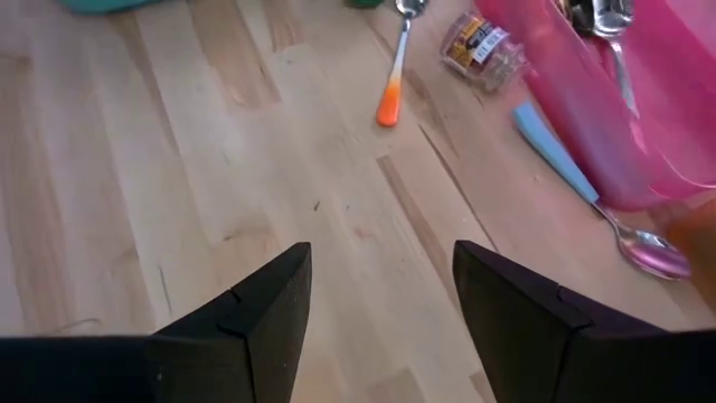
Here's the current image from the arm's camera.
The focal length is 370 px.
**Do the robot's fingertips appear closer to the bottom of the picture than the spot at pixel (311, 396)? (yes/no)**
no

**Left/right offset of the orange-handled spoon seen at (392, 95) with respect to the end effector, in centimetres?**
1.7 cm right

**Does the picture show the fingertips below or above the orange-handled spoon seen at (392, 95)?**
below

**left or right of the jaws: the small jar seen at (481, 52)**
right

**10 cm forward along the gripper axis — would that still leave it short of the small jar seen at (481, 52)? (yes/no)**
yes

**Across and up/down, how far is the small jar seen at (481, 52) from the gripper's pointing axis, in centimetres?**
8.1 cm right, then 6.3 cm up

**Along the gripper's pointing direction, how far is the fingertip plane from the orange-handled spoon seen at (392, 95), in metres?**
0.204 m

